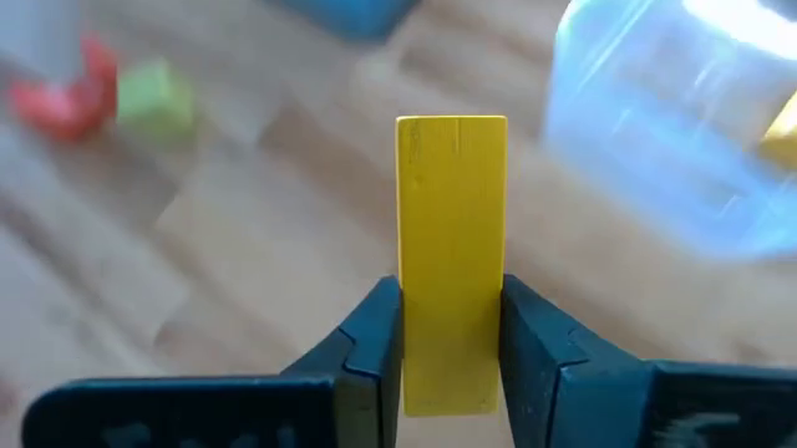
nearer the camera? the yellow bar at (450, 147) or the light green block at (156, 112)
The yellow bar
